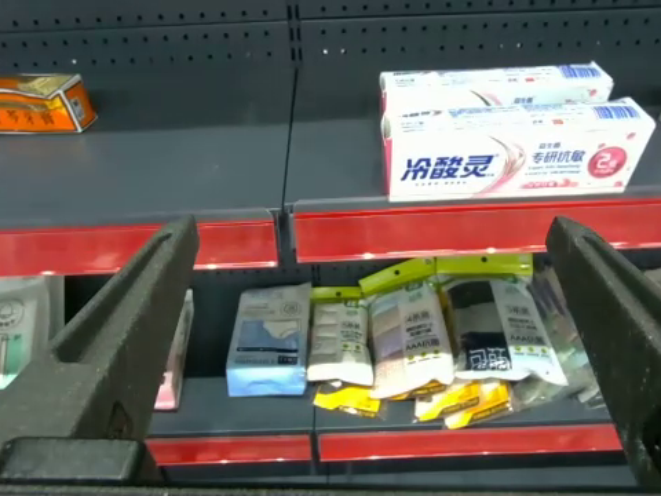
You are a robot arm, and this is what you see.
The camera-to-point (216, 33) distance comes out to 21.3 in.
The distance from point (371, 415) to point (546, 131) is 20.4 in.
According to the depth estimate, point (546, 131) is 12.7 in from the camera.
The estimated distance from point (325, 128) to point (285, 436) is 18.3 in.
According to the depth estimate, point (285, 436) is 26.4 in from the camera.
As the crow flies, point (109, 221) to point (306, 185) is 6.2 in.
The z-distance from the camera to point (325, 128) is 17.4 in.
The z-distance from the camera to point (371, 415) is 27.4 in.
